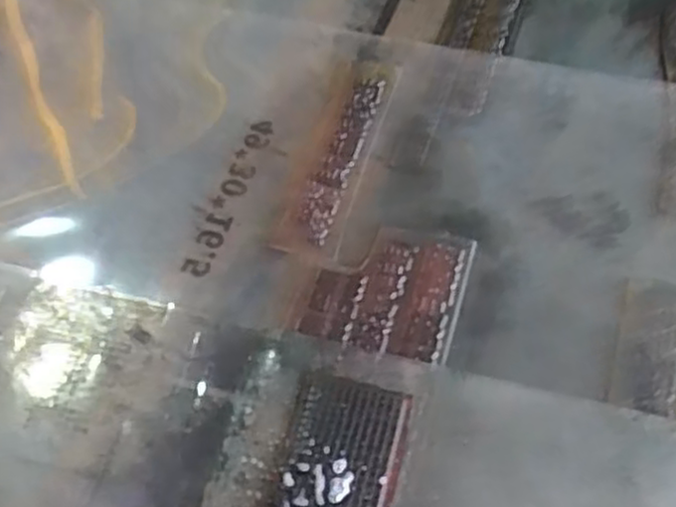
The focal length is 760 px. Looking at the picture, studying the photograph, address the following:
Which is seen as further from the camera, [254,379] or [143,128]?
[143,128]

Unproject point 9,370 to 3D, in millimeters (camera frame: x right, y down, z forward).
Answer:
(-199, 71, 453)

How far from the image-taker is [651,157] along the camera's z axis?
529mm

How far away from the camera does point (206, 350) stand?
0.457 metres

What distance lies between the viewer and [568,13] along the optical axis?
2.048ft

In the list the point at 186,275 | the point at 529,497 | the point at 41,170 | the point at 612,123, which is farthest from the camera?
the point at 41,170

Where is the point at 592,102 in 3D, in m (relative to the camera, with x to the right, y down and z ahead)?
(0.185, -0.109, 0.559)

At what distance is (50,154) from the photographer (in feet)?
2.073

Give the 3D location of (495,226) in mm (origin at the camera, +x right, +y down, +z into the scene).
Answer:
(103, -18, 504)

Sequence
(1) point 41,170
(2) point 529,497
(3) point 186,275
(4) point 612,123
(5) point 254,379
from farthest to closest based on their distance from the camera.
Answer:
(1) point 41,170, (4) point 612,123, (3) point 186,275, (5) point 254,379, (2) point 529,497

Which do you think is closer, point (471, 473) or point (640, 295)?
point (471, 473)

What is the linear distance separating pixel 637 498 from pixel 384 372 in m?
0.146

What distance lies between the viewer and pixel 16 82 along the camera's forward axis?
63.0 cm

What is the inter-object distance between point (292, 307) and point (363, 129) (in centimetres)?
15.6

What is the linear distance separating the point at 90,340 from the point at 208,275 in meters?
0.084

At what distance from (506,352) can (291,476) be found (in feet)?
0.481

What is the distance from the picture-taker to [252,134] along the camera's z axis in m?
0.554

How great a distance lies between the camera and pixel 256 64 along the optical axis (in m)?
0.620

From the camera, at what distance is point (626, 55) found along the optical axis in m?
0.594

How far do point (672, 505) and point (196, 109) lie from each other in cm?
45.0

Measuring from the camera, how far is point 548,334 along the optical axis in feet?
1.506

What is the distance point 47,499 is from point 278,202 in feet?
0.769

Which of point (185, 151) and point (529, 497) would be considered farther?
point (185, 151)
